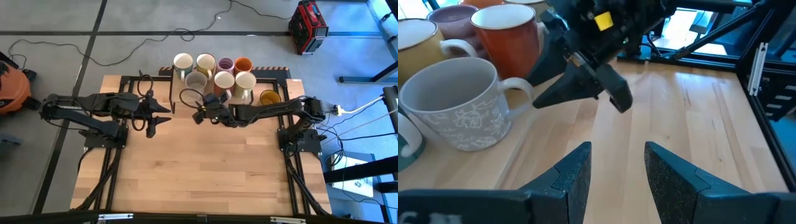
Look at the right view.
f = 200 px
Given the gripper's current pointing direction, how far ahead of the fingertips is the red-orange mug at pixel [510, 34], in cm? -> 19.9 cm
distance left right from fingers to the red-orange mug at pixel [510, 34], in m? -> 0.132 m to the left
